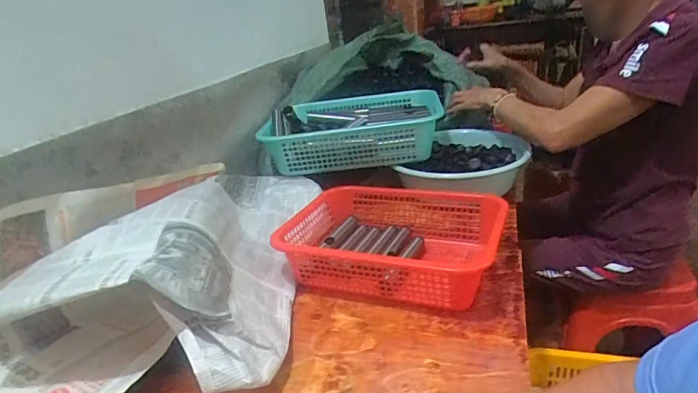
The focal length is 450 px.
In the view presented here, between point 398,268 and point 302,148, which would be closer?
point 398,268

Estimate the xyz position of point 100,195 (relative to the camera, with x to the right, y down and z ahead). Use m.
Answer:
(-0.356, -0.002, 0.646)

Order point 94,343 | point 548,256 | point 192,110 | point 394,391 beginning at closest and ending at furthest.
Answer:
point 394,391 → point 94,343 → point 192,110 → point 548,256

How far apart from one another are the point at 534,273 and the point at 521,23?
0.784 metres

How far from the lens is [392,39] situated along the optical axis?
1.106 m

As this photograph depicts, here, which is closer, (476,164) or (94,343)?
(94,343)

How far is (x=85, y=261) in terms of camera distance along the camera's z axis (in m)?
0.551

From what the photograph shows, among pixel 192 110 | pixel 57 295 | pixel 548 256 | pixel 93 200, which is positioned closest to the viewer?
pixel 57 295

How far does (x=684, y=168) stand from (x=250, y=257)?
0.772 m

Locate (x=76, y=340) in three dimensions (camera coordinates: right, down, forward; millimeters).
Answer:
(-349, 185, 576)

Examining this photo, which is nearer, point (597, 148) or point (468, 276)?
point (468, 276)

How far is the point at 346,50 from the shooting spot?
3.387ft

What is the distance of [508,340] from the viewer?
1.848 feet

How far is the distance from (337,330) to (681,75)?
657 millimetres

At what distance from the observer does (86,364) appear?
0.538 meters

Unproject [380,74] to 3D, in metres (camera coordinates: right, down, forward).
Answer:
(0.078, -0.305, 1.126)

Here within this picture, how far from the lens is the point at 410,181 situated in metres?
0.855

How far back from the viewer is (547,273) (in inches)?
36.74

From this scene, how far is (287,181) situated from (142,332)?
1.370 ft

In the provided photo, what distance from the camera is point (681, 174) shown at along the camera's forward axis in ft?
2.649

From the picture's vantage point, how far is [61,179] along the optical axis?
1.950ft

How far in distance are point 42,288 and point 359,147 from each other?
56.7cm

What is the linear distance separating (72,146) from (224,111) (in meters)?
0.337
